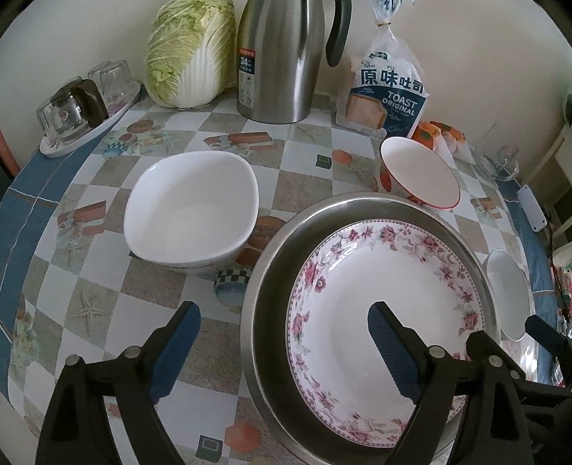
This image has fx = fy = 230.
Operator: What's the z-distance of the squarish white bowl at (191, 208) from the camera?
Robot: From where the picture was taken, the squarish white bowl at (191, 208) is about 0.232 meters away.
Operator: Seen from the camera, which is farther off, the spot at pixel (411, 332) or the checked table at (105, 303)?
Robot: Between the checked table at (105, 303) and the spot at pixel (411, 332), the one that lies farther from the camera is the checked table at (105, 303).
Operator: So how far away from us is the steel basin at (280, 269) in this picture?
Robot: The photo places the steel basin at (280, 269) at a depth of 0.153 meters.
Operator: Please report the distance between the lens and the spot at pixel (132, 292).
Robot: The spot at pixel (132, 292) has a depth from the camera of 0.180 meters.
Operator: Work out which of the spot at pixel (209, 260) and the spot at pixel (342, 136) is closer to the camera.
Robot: Of the spot at pixel (209, 260) and the spot at pixel (342, 136), nearest the camera position is the spot at pixel (209, 260).
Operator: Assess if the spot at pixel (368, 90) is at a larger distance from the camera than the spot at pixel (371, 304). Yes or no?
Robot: Yes
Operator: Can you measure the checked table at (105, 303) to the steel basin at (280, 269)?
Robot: The vector from the checked table at (105, 303) to the steel basin at (280, 269) has a length of 0.178 meters.
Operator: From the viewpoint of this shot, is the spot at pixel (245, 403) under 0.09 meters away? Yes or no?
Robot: No
